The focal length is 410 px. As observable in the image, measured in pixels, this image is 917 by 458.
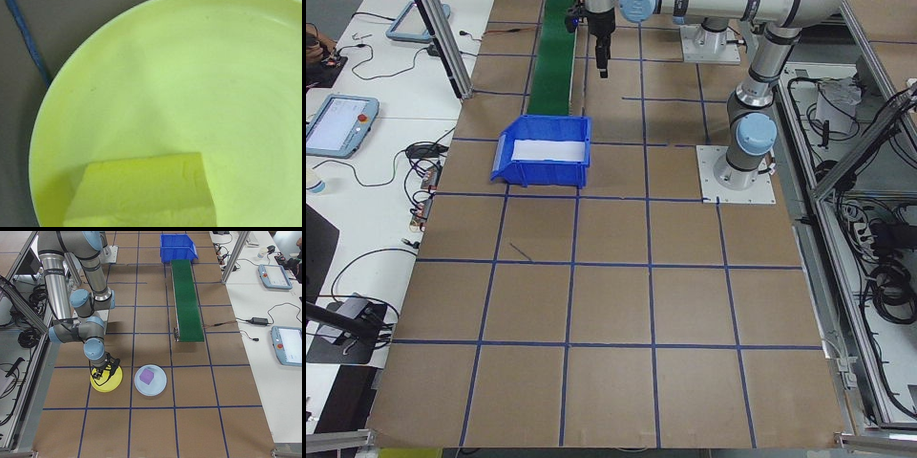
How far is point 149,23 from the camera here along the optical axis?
210 mm

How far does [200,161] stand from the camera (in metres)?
0.221

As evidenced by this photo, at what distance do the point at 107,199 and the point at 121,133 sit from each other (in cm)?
4.8

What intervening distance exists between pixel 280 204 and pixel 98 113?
0.116 m

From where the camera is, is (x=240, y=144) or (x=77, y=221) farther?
(x=240, y=144)

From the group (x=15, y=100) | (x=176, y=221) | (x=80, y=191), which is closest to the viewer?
(x=176, y=221)

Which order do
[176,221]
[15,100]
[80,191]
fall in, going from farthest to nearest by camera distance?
[15,100]
[80,191]
[176,221]

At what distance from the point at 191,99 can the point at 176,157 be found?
0.109 ft

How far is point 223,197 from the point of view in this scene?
0.236 metres

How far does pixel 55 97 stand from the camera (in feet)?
0.712

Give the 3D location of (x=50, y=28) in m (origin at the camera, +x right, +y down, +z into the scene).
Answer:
(-0.052, -0.044, 0.213)

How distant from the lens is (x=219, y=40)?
0.213 metres

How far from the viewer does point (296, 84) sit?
218mm

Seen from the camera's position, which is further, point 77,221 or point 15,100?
point 15,100

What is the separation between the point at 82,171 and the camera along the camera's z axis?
0.234 meters

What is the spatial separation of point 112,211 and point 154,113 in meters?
0.065

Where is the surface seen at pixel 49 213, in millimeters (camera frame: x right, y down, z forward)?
(-58, 57, 237)

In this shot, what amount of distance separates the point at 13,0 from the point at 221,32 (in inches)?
4.24

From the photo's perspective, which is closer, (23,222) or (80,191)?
(80,191)

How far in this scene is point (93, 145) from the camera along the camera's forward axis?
23.1 centimetres

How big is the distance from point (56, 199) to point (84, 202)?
0.168 feet

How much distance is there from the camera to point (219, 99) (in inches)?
8.73

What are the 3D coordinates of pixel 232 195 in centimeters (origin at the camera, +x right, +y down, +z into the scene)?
(4.7, 4.7, 23.6)
